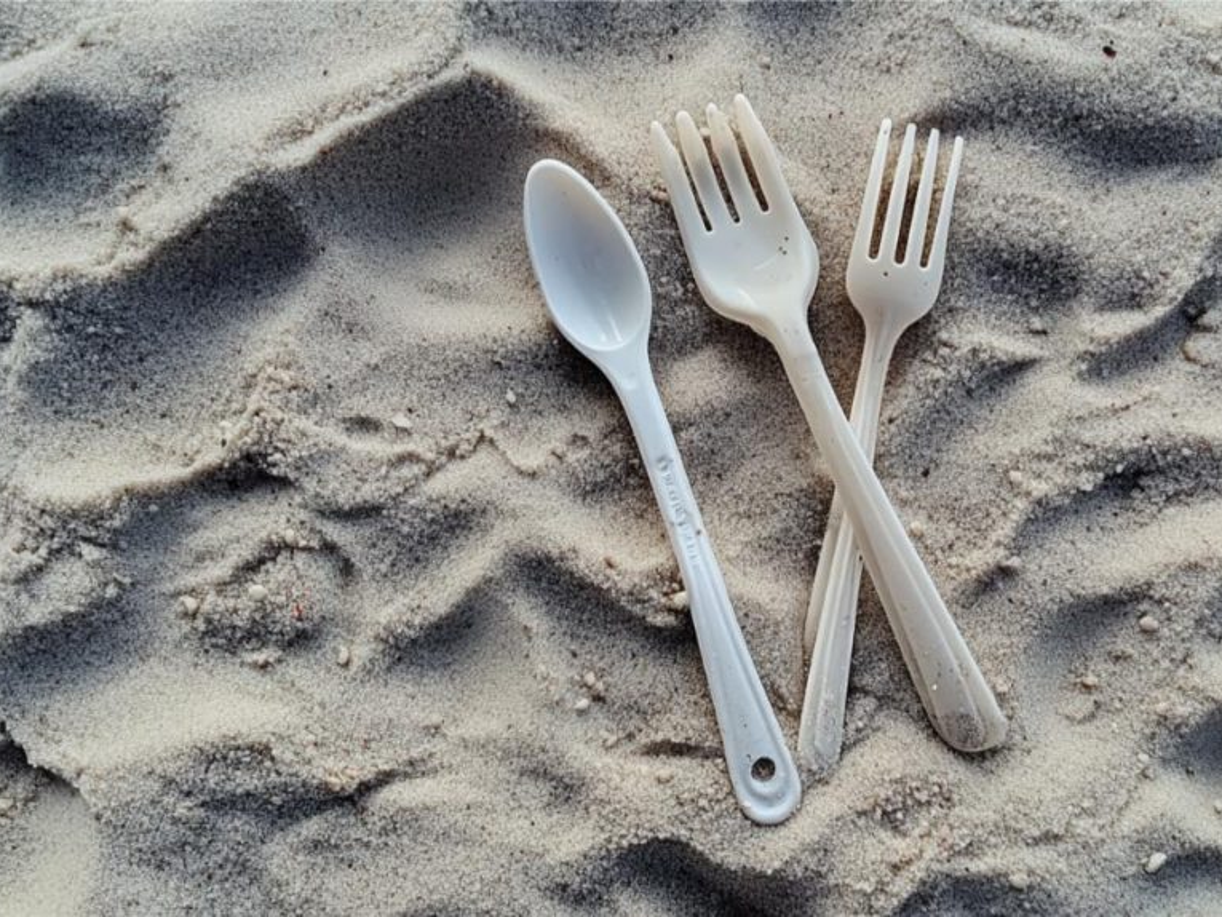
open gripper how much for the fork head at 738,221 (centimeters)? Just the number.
2.9
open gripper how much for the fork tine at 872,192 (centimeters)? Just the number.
0.4
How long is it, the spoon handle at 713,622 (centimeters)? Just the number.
10.6
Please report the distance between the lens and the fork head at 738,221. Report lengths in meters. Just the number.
0.343
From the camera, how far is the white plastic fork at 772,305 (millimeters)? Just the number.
338
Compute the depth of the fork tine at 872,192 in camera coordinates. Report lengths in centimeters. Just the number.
34.2
